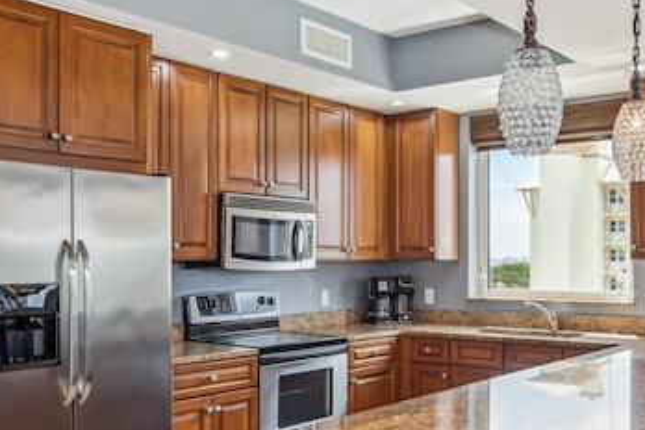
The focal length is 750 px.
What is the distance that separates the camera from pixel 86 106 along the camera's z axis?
10.5 ft

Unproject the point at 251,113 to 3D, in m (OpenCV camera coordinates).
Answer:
(-0.39, -0.55, 4.24)

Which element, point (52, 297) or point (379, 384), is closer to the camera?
point (52, 297)

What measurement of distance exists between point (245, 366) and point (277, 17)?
1.73 metres

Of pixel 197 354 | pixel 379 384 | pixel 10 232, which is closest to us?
pixel 10 232

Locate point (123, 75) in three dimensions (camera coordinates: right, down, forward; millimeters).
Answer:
(-854, -599, 3356)

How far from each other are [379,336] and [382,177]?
1171 mm

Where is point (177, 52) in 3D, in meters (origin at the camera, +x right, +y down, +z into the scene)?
(-0.70, -0.78, 3.75)

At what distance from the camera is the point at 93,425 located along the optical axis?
9.75ft

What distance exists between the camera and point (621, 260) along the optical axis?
4599 mm

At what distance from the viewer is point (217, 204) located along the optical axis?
4024mm

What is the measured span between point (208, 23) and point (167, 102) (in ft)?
1.65

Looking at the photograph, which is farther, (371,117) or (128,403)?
(371,117)

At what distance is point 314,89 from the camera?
450 cm

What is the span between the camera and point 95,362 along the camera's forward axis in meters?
2.98

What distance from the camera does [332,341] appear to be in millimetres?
4183

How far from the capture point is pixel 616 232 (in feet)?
15.3

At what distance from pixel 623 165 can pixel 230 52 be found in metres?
1.97

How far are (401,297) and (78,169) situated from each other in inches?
114

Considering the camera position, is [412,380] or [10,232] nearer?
[10,232]

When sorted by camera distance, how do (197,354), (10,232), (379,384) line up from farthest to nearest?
(379,384) → (197,354) → (10,232)

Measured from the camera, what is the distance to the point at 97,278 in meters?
3.00

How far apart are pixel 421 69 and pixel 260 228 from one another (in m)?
1.33
